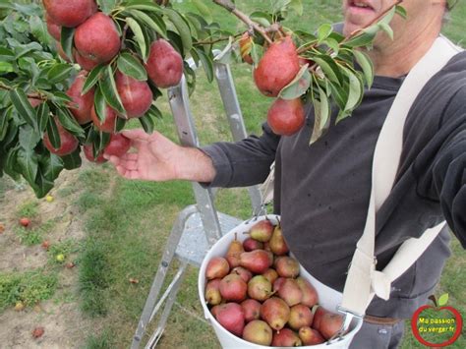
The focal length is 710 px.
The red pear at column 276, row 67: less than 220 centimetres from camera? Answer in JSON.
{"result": true}
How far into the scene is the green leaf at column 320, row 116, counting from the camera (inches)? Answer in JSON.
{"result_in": 44.1}
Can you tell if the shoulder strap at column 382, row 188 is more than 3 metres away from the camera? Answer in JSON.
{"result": false}
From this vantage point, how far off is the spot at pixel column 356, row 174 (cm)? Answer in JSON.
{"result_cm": 139.5}
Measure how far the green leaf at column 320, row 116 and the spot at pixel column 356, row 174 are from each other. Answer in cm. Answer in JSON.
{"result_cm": 30.9}
